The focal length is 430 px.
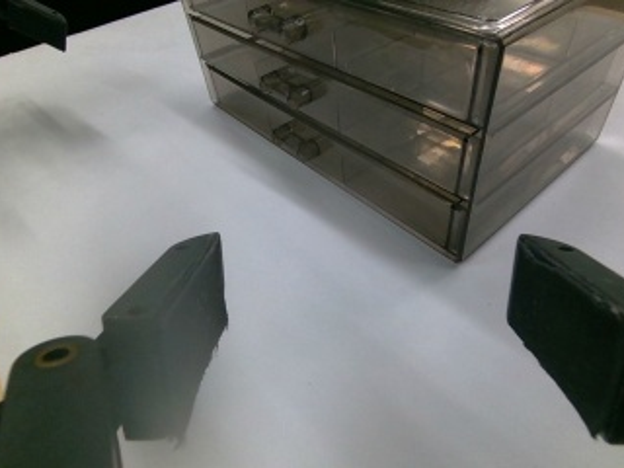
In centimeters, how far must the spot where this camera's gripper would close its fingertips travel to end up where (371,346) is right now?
7.7

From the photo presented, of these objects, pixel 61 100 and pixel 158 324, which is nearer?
pixel 158 324

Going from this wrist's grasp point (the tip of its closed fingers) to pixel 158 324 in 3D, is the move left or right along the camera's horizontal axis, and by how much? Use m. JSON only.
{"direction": "left", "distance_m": 0.037}

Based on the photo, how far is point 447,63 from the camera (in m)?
0.148

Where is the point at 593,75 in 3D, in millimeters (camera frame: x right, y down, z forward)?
(132, -74, 191)

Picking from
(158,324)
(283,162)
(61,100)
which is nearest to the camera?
(158,324)

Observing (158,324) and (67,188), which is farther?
(67,188)

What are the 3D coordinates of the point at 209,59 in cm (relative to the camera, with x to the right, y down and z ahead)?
(-7.2, -12.3, 30.1)

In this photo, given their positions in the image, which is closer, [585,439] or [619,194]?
[585,439]

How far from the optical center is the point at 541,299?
83 mm

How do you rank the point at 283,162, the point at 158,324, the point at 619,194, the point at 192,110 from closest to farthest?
the point at 158,324
the point at 619,194
the point at 283,162
the point at 192,110

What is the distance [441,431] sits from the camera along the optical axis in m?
0.149

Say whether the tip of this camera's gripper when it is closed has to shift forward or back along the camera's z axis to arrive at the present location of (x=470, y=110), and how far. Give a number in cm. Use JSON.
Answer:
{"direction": "forward", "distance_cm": 3.8}

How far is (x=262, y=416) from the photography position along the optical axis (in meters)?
0.164

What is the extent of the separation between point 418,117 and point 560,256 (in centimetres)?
10.4

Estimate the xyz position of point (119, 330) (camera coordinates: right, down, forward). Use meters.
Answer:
(-0.029, 0.015, 0.066)

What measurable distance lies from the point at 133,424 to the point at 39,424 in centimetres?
2.2

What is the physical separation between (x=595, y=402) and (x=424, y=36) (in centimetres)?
12.9

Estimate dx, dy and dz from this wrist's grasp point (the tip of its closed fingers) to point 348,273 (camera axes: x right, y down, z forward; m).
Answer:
(0.004, 0.013, 0.092)

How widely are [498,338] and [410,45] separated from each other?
12.1cm

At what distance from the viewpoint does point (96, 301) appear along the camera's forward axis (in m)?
0.215

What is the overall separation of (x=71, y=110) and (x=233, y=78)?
0.170 metres

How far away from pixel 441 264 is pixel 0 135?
361 millimetres

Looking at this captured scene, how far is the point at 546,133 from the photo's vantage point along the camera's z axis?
0.188 metres

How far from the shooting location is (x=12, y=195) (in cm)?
28.9

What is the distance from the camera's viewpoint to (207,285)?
8.5cm

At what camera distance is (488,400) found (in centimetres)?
15.4
